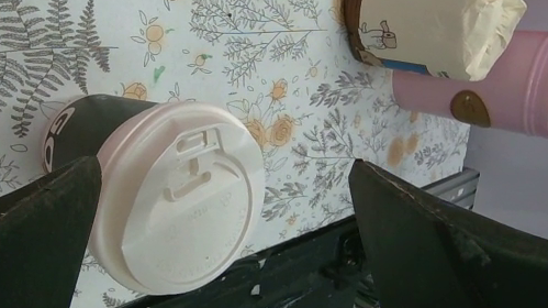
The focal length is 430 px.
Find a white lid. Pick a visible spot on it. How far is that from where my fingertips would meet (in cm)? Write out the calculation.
Where the fingertips would meet: pixel (225, 169), depth ≈ 14.9 cm
White lid: pixel (183, 176), depth ≈ 17.7 cm
Forward = object depth - fingertip depth = 17.7 - 14.9 = 2.8 cm
Right of the fingertips ≈ -1.7 cm
Down from the fingertips ≈ 0.6 cm
Straight-line distance = √(forward² + right² + down²) = √(2.8² + (-1.7)² + 0.6²) = 3.3 cm
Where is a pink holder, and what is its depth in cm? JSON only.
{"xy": [510, 101], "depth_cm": 41.0}
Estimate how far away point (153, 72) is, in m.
0.293
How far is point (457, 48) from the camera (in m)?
0.346
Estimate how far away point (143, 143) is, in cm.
16.5
